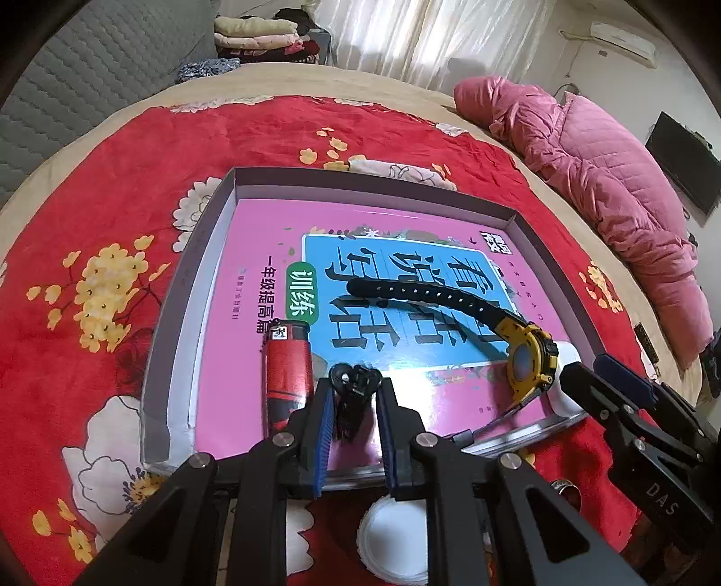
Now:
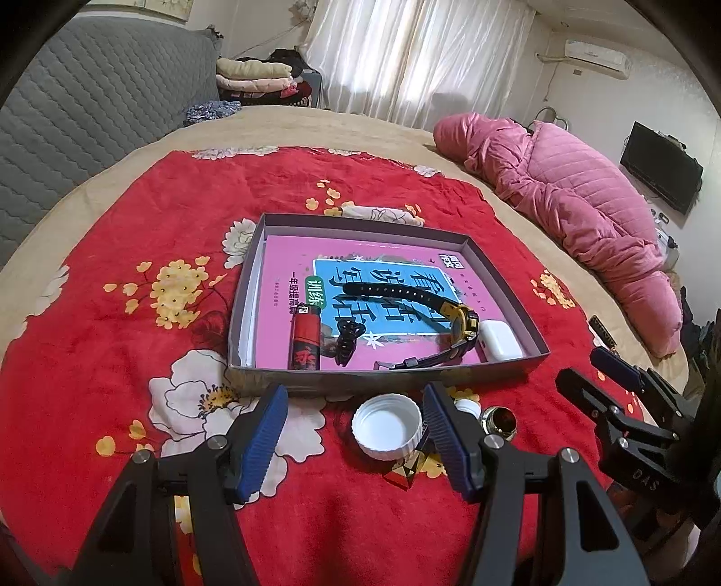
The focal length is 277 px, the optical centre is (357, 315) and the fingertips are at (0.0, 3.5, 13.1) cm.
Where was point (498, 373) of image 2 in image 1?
[564, 428]
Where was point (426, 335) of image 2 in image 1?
[475, 367]
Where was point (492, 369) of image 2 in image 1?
[562, 426]
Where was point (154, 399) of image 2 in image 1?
[72, 478]
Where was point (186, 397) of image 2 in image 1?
[105, 482]
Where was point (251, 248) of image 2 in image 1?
[202, 221]
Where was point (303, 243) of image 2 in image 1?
[289, 210]
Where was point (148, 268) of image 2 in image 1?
[74, 261]
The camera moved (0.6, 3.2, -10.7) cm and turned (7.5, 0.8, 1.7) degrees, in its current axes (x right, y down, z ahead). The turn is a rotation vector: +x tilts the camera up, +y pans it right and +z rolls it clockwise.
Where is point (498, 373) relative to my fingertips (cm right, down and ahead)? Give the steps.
Match in image 1: (564, 428)
Lens distortion: too large to triangulate
Depth by eye ≈ 23.6 cm
Right of the camera ≈ 13.5 cm
Down from the camera ≈ 5.6 cm
From the fingertips = (right, down, depth) - fingertips = (13.5, 5.6, 23.6) - (0.0, 3.5, 13.1) = (13.5, 2.1, 10.5) cm
If I closed now, would that point be between the fingertips? no
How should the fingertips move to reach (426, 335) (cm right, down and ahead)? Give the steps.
Match in image 1: (475, 367)
Lens distortion: small
With the camera's turn undone = (475, 367) rotated by (-7.5, -0.8, -1.7) degrees = (476, 402)
Parallax in y = 402 - 335 = 67 px
Pixels from centre = 402 - 315 = 87 px
Depth = (focal length · move down - pixels from centre · move ahead) / parallax = (277 · 3.2 - 87 · (-10.7)) / 67 = (886.4 - (-930.9)) / 67 = 1817.3 / 67 = 27.1 cm
Right of the camera ≈ 7.0 cm
Down from the camera ≈ 2.0 cm
From the fingertips = (right, down, depth) - fingertips = (7.0, 2.0, 27.1) - (0.0, 3.5, 13.1) = (7.0, -1.5, 14.0) cm
If I closed now, would that point be between the fingertips? no
